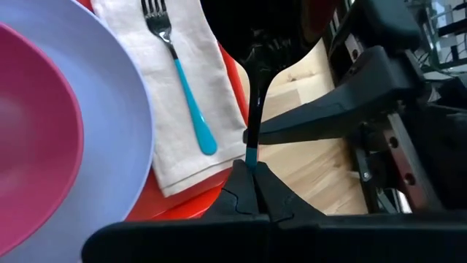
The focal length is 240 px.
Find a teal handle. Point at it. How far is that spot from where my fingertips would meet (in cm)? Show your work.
Where the fingertips would meet: pixel (257, 174), depth ≈ 11.0 cm
Teal handle: pixel (206, 142), depth ≈ 27.3 cm
Ahead = object depth - fingertip depth = 27.3 - 11.0 = 16.3 cm
Right of the fingertips ≈ -4.3 cm
Down from the fingertips ≈ -0.9 cm
Straight-line distance = sqrt(ahead^2 + right^2 + down^2) = sqrt(16.3^2 + (-4.3)^2 + (-0.9)^2) = 16.9 cm
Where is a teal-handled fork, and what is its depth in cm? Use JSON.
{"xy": [155, 12], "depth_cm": 25.0}
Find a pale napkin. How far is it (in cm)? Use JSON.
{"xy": [182, 165], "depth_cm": 25.6}
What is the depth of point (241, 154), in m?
0.28
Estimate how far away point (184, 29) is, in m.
0.27
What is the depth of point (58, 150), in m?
0.17
